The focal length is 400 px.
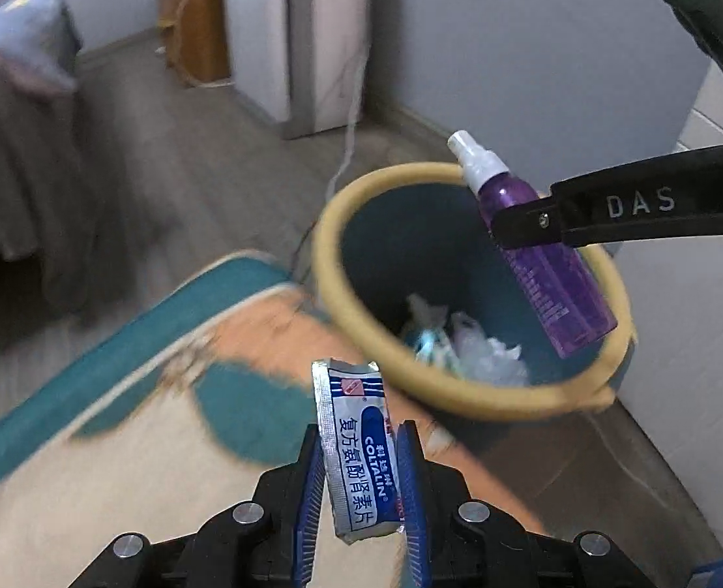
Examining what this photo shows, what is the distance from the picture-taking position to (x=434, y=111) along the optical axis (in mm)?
859

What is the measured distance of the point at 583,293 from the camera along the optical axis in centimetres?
15.3

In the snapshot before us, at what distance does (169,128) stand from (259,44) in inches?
15.69

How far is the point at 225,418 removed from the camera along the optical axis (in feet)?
0.761

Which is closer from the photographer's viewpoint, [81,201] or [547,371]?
[547,371]

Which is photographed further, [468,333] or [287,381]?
[468,333]

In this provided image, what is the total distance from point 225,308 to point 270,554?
0.236m

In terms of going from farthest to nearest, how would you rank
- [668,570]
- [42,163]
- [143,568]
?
[42,163], [668,570], [143,568]

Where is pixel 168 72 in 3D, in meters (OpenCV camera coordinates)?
(-0.850, -1.015, 1.447)

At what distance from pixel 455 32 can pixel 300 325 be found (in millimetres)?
737

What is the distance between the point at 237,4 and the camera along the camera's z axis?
2.704 ft

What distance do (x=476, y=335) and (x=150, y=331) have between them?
1.124 ft

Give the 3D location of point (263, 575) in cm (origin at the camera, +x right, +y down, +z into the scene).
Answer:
(-1.8, 5.0, 5.7)

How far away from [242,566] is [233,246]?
2.193 feet

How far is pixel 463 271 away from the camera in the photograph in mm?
447

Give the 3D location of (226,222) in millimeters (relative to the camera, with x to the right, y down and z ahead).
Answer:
(-254, -140, 725)

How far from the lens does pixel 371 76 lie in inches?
38.55

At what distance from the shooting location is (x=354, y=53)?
0.857 metres

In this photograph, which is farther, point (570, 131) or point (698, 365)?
point (570, 131)

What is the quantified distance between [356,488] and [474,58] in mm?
825

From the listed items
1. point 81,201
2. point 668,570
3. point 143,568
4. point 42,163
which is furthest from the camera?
point 81,201

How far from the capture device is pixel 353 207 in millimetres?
326

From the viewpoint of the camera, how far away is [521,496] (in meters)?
0.419
